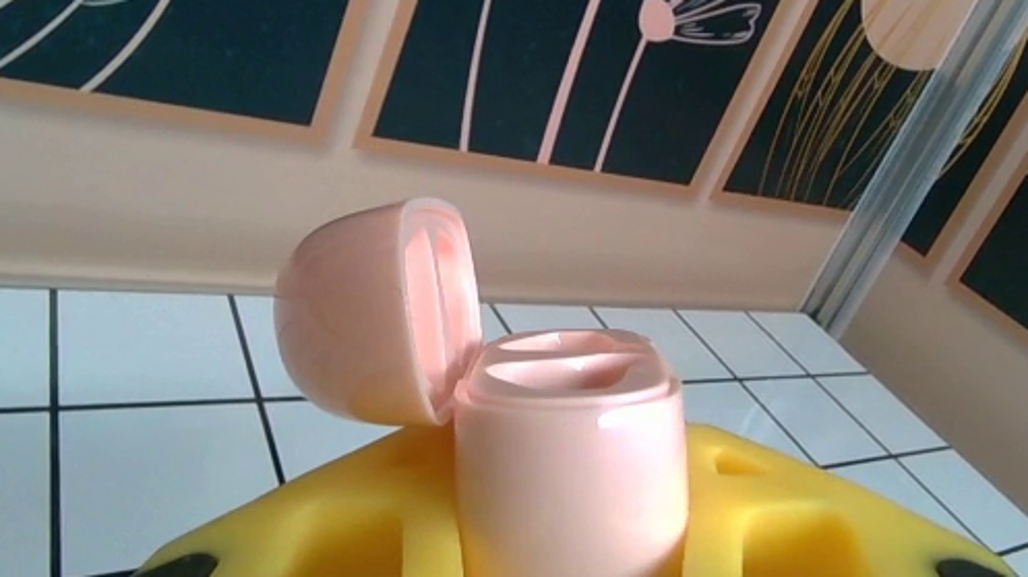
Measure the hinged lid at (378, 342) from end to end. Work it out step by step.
Real size ≈ 2.0 cm
Edges: (378, 209), (378, 422)
Size in the image = 422 - 209 = 213 px
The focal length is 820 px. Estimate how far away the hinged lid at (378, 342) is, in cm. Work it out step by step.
Distance = focal length * real size / size in the image = 820 * 2.0 / 213 = 7.7 cm
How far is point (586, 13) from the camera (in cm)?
60.0
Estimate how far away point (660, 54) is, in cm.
65.3
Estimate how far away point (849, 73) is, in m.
0.776
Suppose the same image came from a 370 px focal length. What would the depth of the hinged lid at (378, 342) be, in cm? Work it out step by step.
Distance = focal length * real size / size in the image = 370 * 2.0 / 213 = 3.5 cm
